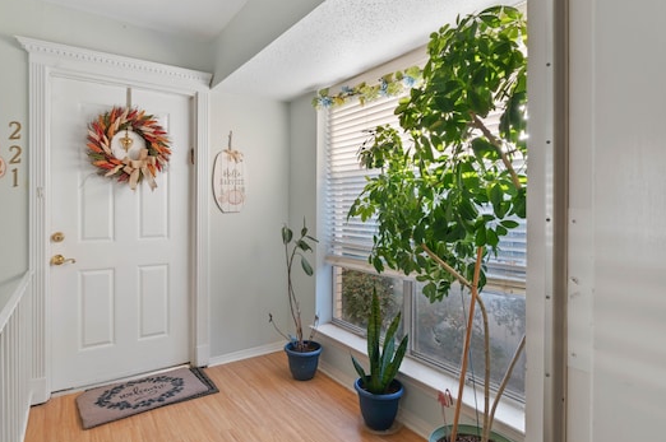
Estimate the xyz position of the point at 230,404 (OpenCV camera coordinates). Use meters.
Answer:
(-0.64, 1.14, 2.36)

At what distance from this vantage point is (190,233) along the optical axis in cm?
284

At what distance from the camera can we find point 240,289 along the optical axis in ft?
9.97

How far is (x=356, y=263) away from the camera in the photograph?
2678 millimetres

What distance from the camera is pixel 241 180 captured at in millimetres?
2998

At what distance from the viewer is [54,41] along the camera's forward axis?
223 cm

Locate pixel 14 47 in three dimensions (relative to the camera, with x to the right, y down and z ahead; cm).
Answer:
(-193, -105, 212)

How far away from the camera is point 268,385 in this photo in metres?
2.63

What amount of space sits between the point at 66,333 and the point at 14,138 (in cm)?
128

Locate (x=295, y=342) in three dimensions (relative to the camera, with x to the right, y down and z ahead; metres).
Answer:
(-0.29, 0.90, 2.84)

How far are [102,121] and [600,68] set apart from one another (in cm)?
268

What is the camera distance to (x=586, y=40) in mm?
760

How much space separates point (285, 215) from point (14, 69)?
6.81ft

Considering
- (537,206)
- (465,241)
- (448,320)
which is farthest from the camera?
(448,320)

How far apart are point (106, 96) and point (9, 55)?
1.78ft

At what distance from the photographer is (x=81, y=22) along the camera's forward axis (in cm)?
233

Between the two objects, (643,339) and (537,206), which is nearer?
(643,339)

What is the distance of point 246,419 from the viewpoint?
7.26 ft

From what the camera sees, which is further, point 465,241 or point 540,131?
point 465,241

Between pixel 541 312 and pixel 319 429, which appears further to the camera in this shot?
pixel 319 429

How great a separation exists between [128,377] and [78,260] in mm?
897

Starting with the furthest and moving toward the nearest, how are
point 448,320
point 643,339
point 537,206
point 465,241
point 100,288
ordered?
point 100,288, point 448,320, point 465,241, point 537,206, point 643,339

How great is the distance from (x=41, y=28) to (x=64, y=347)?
2.04 meters
